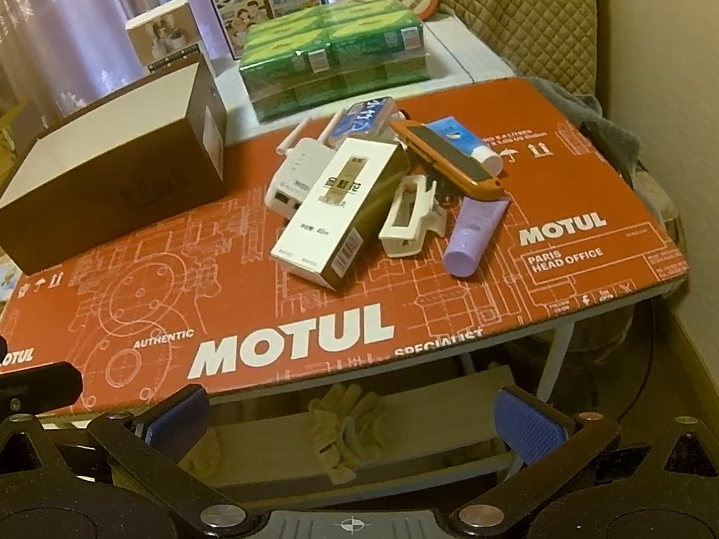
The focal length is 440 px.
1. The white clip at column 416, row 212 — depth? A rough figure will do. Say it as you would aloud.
thirty-eight centimetres
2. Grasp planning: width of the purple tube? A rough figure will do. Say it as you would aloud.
three centimetres
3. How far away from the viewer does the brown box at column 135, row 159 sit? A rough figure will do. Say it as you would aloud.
forty-five centimetres
